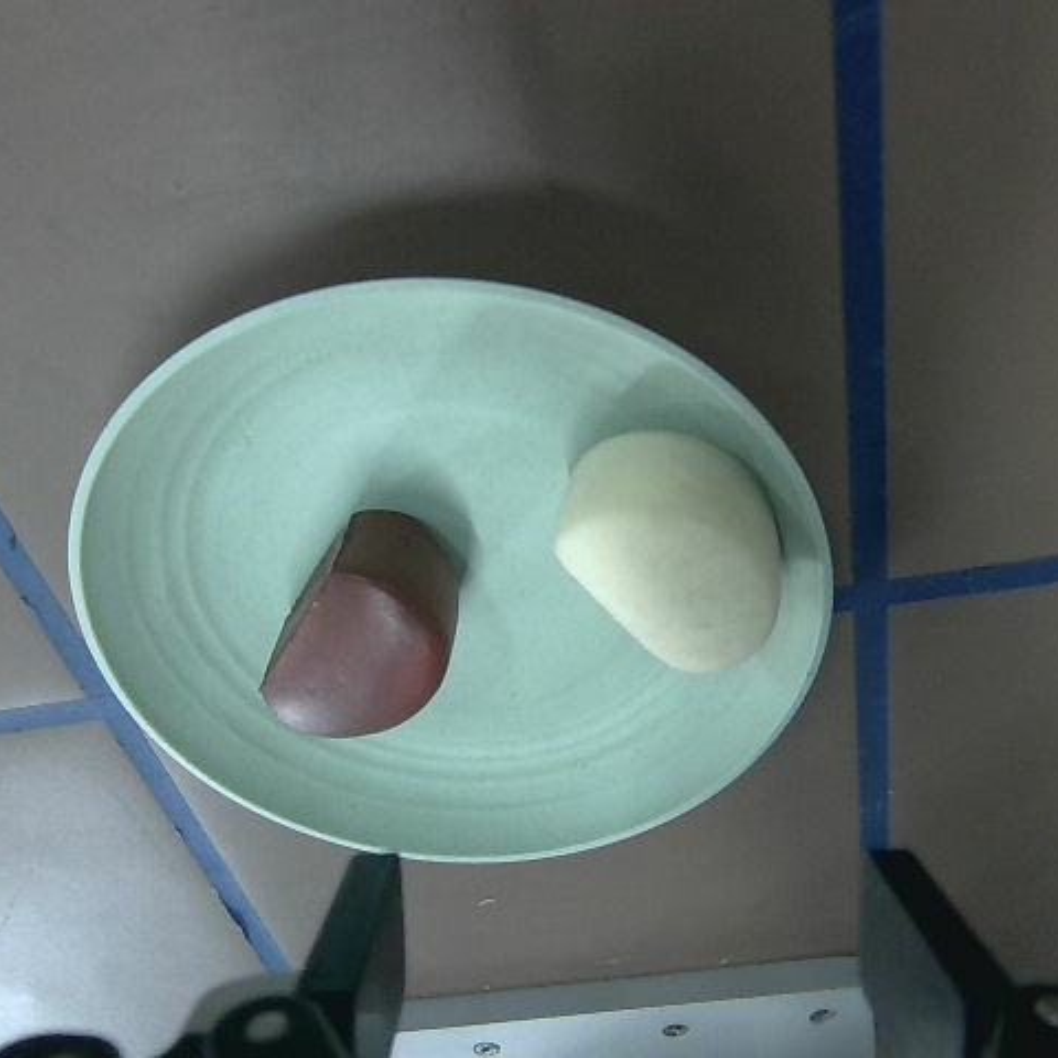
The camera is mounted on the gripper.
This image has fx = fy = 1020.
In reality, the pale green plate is 19 centimeters wide.
